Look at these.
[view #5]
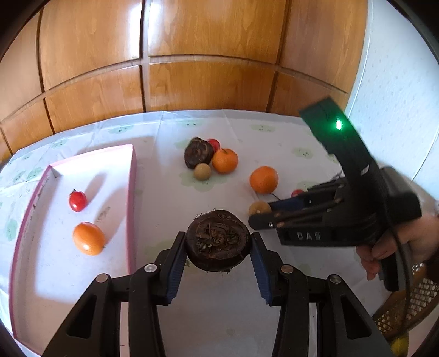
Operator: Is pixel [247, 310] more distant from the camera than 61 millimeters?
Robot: Yes.
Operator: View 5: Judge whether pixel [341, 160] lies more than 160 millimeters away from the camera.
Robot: No.
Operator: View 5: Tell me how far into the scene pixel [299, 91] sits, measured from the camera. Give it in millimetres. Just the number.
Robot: 457
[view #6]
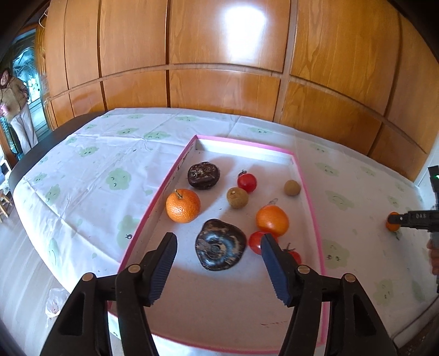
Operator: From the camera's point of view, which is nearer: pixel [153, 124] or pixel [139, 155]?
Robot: pixel [139, 155]
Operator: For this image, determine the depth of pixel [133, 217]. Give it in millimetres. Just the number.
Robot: 199
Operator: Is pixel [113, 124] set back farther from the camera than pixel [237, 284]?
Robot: Yes.
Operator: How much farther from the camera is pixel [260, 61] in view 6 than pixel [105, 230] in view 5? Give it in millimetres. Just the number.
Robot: 208
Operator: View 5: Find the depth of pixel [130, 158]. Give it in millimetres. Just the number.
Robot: 216
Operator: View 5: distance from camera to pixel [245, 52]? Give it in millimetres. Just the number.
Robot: 351
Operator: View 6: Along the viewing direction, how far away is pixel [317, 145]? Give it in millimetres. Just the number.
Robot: 401
